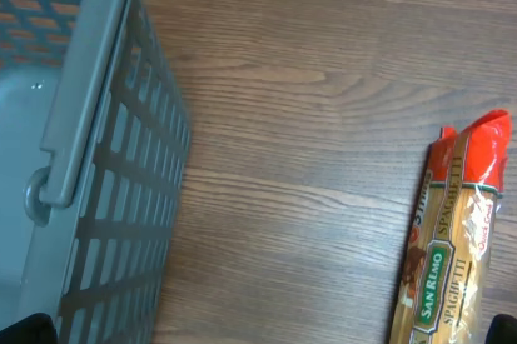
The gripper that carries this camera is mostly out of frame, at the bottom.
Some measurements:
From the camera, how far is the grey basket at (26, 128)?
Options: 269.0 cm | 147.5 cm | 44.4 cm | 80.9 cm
44.4 cm
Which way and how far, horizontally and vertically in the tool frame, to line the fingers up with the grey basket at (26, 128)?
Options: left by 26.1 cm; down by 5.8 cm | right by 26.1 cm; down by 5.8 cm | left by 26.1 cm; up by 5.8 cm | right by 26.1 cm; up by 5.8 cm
left by 26.1 cm; down by 5.8 cm
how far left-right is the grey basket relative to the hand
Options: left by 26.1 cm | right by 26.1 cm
left by 26.1 cm
